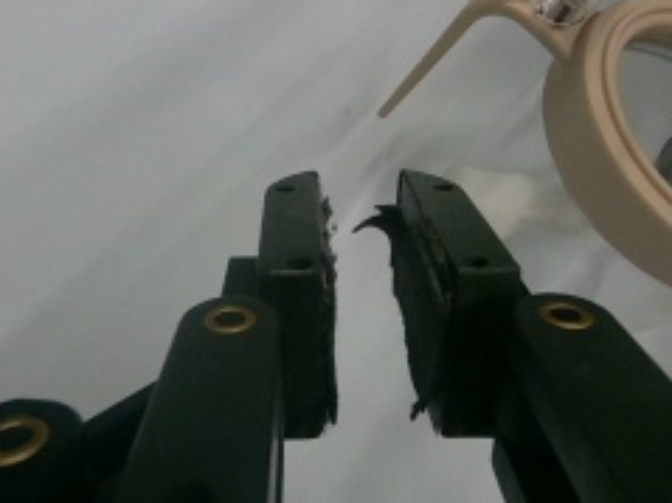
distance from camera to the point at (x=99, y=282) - 17.8 cm
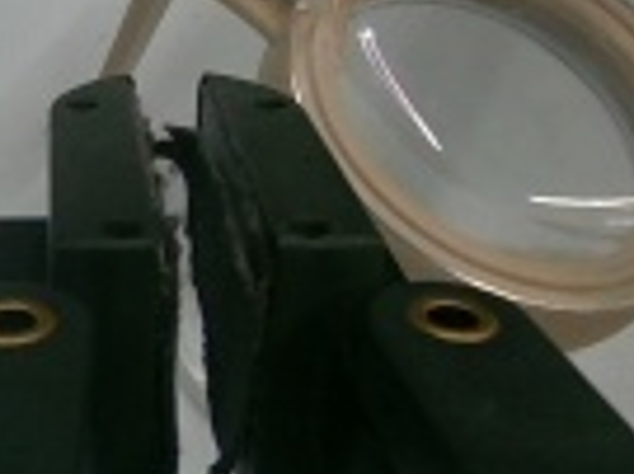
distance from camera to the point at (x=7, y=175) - 24.6 cm
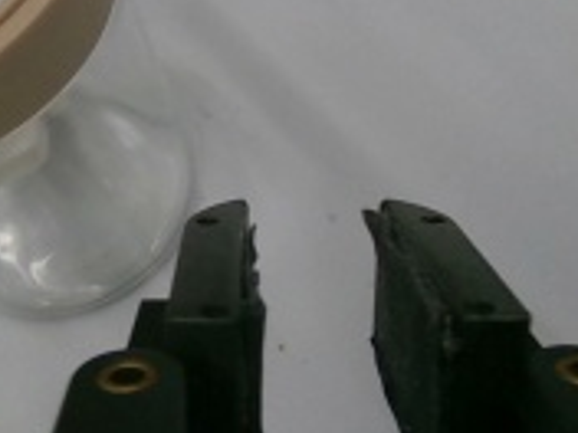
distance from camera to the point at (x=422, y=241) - 9.0 cm
